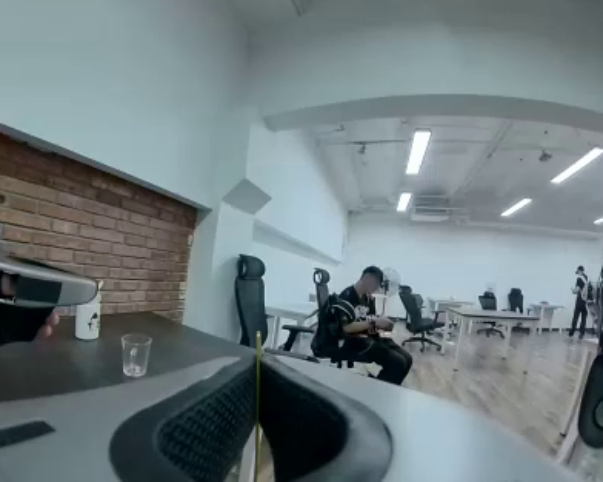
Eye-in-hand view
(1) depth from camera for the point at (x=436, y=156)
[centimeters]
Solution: 345.5 centimeters
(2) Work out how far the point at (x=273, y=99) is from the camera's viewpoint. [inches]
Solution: 57.9 inches
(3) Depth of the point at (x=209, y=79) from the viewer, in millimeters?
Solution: 1223 millimeters
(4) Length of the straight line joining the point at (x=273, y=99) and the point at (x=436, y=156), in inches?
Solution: 122.2 inches
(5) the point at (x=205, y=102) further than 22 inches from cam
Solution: Yes
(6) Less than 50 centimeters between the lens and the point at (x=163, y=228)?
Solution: No
